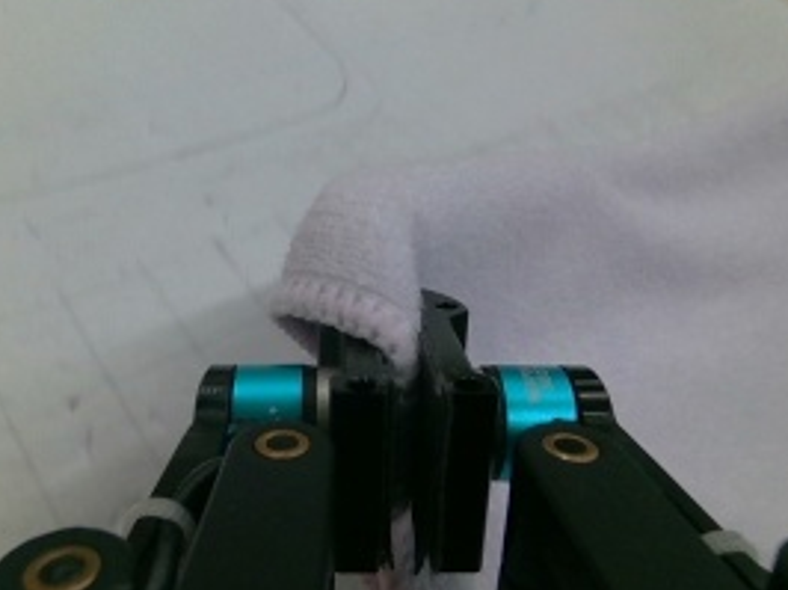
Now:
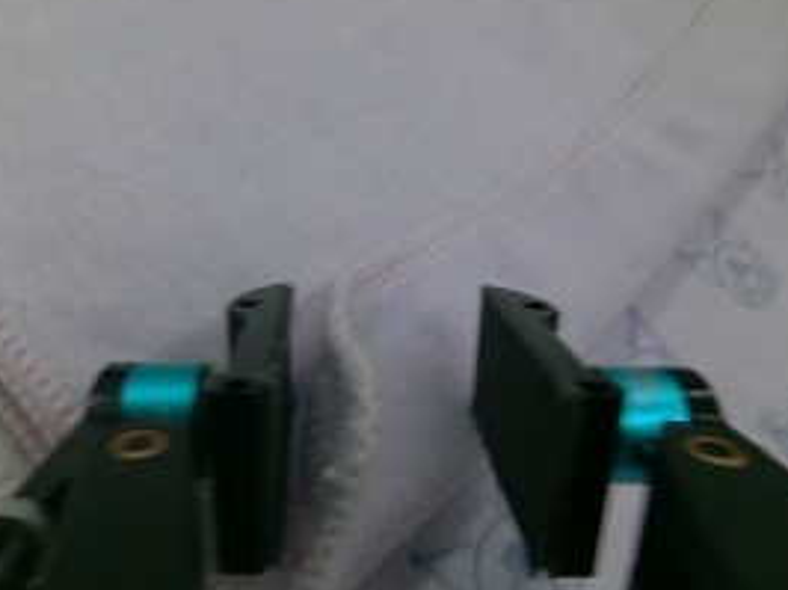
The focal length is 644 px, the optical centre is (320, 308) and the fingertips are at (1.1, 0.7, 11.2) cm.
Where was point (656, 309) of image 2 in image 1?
[595, 313]
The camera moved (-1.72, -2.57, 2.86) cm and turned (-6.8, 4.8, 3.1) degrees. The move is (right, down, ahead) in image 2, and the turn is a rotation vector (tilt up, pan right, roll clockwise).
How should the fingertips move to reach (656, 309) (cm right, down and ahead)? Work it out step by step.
Match in image 1: (595, 313)
Lens distortion: small
With the camera's turn undone = (595, 313) rotated by (6.8, -4.8, -3.1) degrees = (533, 224)
Parallax in x = 533 - 656 = -123 px
Pixels from centre = 533 - 320 = 213 px
Depth = (focal length * move right - pixels from centre * move ahead) / parallax = (644 * (-1.72) - 213 * 2.86) / (-123) = (-1107.68 - 609.18) / (-123) = -1716.86 / (-123) = 14.0 cm
Right of the camera = (x - centre x) * depth / focal length = (656 - 320) * 14.0 / 644 = 7.3 cm
Down from the camera = (y - centre y) * depth / focal length = (309 - 308) * 14.0 / 644 = 0.0 cm
Offset = (right, down, depth) - fingertips = (7.3, 0.0, 14.0) - (1.1, 0.7, 11.2) = (6.2, -0.7, 2.8) cm
Between the fingers? no
